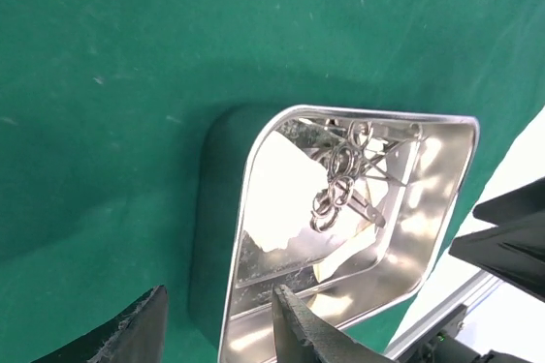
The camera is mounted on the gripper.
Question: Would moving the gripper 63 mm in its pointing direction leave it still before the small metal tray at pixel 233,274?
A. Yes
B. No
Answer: B

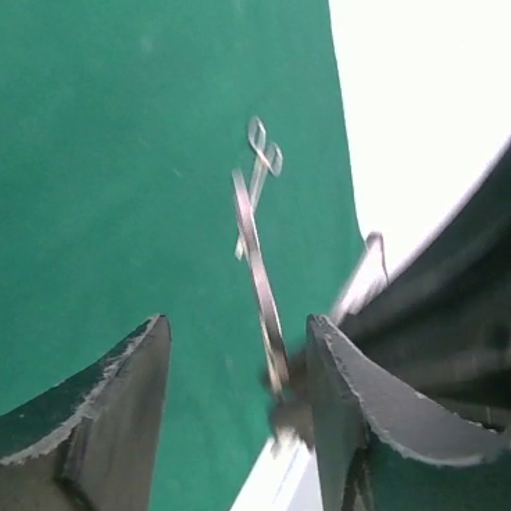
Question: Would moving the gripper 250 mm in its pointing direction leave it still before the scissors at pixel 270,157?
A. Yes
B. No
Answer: A

